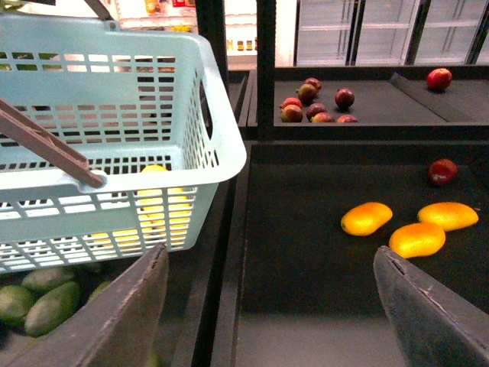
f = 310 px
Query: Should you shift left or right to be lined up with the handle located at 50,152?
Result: Horizontally, the handle located at 50,152 is offset from the gripper to the left.
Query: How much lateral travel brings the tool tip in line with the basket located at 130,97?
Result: The left-right offset of the basket with respect to the end effector is 0.182 meters left.
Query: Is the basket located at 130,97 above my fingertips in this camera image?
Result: Yes.
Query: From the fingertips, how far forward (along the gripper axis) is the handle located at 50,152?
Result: Ignoring sideways offset, the handle located at 50,152 is ahead of the fingertips along the tool axis by 0.099 meters.
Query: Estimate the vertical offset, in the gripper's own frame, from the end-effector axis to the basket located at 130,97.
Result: The TCP, moving up or down in the gripper's frame to center on the basket located at 130,97, needs to go 0.042 meters down.
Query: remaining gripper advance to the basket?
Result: Moving straight along its axis, the tool tip reaches the level of the basket after 0.386 meters.
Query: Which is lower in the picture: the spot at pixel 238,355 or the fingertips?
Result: The spot at pixel 238,355 is lower in the picture.
